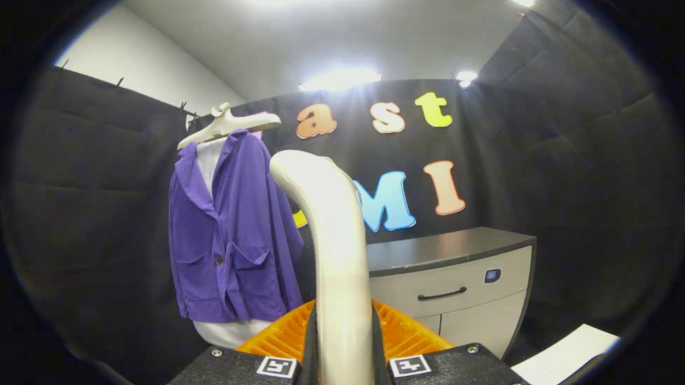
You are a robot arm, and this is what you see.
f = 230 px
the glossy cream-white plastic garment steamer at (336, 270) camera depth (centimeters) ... 11.9
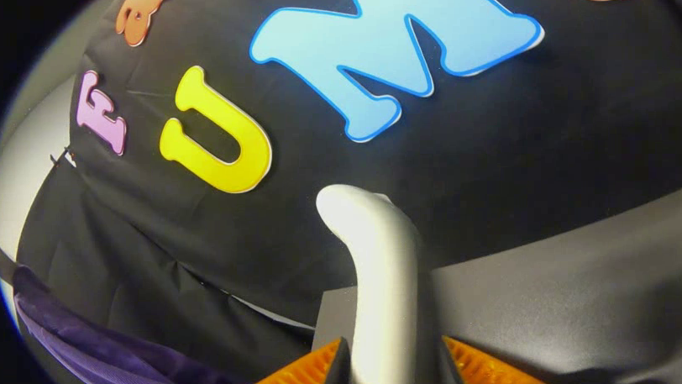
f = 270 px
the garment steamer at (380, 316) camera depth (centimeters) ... 11.8
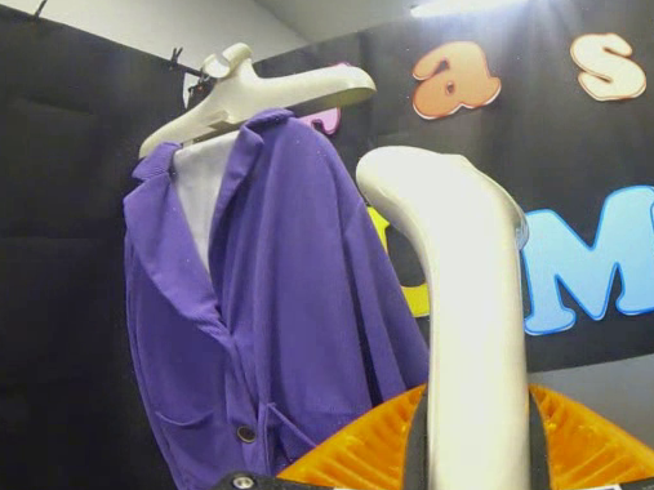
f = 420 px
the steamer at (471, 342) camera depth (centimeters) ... 11.8
